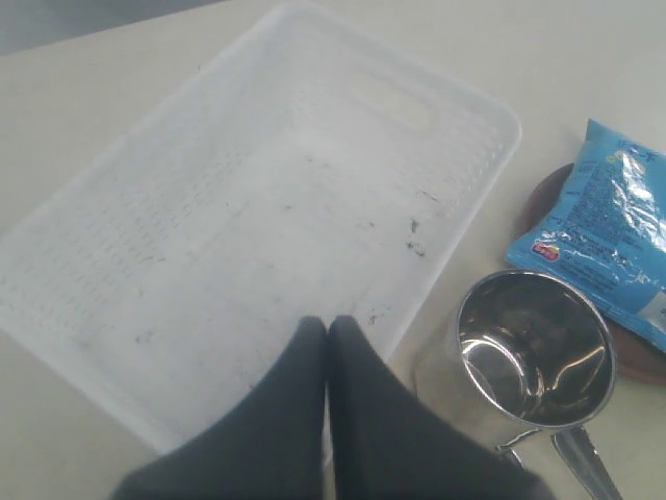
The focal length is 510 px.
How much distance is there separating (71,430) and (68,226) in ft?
0.35

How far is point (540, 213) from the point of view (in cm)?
32.5

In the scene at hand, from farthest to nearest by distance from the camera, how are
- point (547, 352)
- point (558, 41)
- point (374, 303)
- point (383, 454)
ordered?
point (558, 41) > point (374, 303) > point (547, 352) > point (383, 454)

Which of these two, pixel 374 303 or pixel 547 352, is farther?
pixel 374 303

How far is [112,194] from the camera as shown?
238mm

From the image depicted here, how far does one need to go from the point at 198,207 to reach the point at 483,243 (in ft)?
0.59

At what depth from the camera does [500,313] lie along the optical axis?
10.02 inches

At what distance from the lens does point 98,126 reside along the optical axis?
0.34m

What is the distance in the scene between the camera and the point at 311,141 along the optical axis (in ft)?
1.13

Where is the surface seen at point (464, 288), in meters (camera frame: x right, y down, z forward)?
(0.082, 0.037, 0.315)

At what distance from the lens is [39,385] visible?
26.3 centimetres

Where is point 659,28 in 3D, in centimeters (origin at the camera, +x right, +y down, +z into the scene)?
(28.8, -17.4, 45.4)

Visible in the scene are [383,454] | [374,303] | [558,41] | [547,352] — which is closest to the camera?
[383,454]

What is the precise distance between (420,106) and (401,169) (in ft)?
0.17

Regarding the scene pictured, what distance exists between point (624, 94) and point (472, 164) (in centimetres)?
20.7

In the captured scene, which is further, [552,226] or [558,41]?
[558,41]

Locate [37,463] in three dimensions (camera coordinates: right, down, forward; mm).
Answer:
(-140, 112, 246)

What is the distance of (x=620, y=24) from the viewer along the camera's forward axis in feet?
1.48

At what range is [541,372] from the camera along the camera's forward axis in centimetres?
26.0

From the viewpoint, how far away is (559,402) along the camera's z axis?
0.24m

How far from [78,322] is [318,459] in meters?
0.24

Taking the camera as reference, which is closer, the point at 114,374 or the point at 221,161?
the point at 114,374

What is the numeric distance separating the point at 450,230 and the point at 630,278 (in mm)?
102
